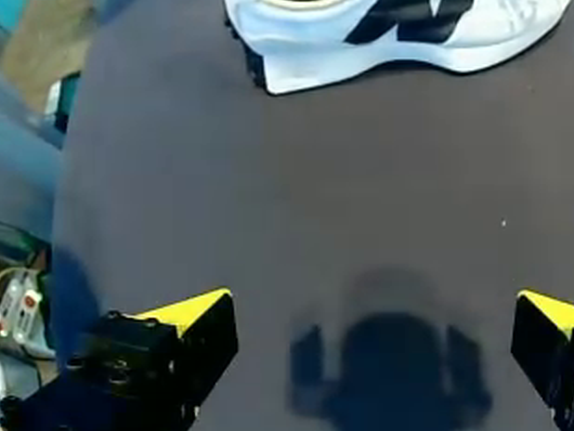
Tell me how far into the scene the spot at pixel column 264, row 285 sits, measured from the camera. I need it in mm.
About 281 mm.
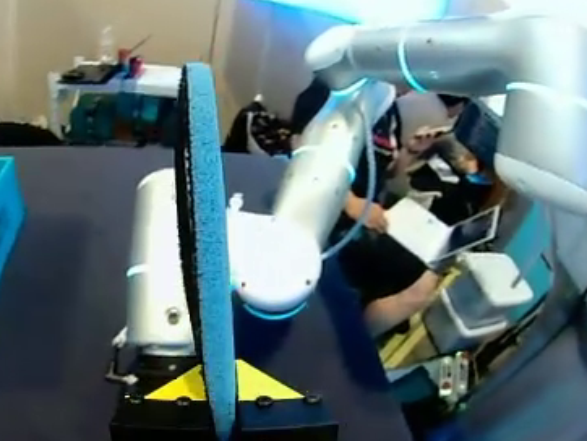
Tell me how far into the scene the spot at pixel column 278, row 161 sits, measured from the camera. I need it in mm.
About 994 mm.
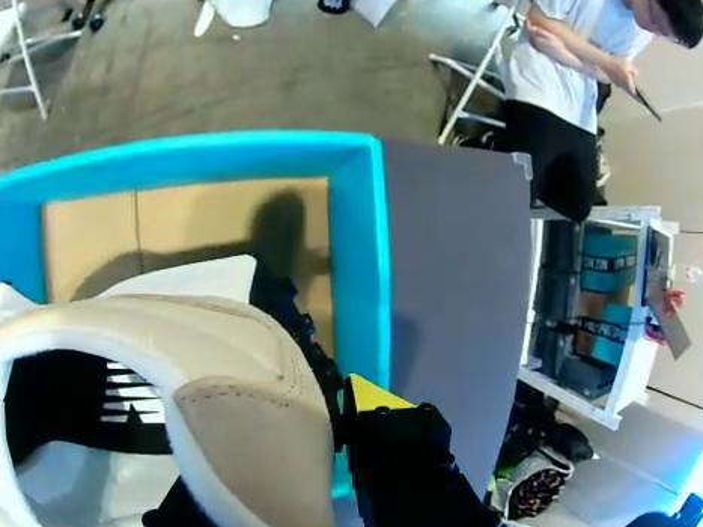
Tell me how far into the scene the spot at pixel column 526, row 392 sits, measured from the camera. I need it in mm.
About 1311 mm.
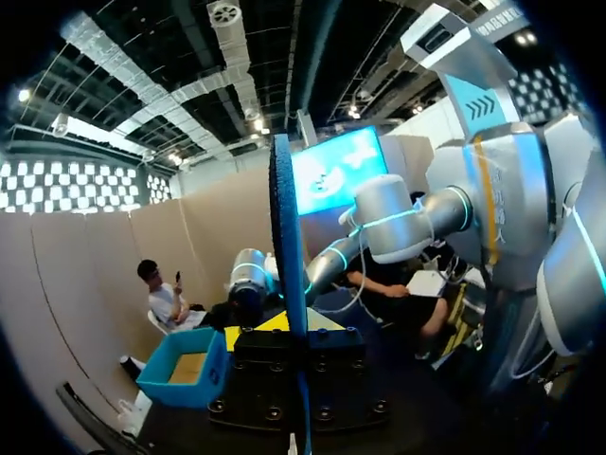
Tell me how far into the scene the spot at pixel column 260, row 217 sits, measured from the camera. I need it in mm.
About 2378 mm.
